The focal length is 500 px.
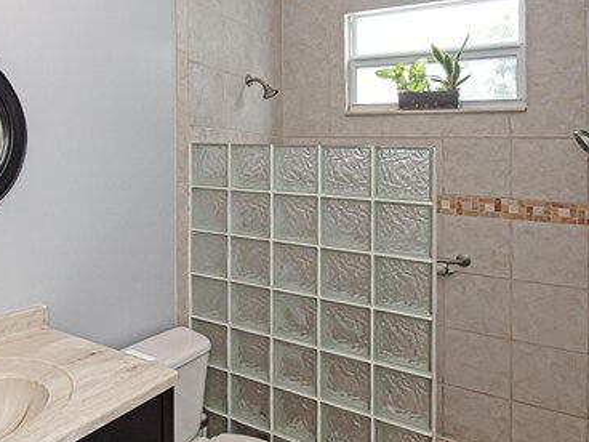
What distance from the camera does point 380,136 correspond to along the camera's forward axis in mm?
2804

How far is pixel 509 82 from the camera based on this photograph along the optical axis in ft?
8.59

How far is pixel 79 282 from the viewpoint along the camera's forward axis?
1610 millimetres

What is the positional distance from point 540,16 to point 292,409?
208cm

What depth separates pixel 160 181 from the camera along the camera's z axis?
1.98 metres

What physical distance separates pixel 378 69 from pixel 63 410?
7.85ft

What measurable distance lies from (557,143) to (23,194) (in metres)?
2.31

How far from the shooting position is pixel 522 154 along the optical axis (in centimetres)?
256

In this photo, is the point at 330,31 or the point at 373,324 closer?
the point at 373,324

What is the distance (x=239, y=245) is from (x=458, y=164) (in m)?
1.27

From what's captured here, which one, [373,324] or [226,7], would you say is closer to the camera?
[373,324]

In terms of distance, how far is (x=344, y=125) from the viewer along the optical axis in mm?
2886

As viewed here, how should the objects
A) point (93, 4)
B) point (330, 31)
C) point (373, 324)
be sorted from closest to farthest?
point (93, 4), point (373, 324), point (330, 31)

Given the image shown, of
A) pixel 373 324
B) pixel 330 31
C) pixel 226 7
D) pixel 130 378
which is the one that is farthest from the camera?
pixel 330 31

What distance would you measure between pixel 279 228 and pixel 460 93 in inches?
51.9

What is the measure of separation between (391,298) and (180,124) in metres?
1.08

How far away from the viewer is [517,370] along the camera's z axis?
267 centimetres

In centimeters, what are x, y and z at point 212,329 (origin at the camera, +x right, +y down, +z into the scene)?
(-36, 46, 216)

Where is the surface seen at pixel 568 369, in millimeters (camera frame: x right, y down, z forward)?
(1215, 656, 2597)

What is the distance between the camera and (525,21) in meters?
2.50

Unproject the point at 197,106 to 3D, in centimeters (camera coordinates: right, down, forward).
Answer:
(-44, -52, 217)

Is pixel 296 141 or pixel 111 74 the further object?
pixel 296 141

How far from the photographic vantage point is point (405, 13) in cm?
279
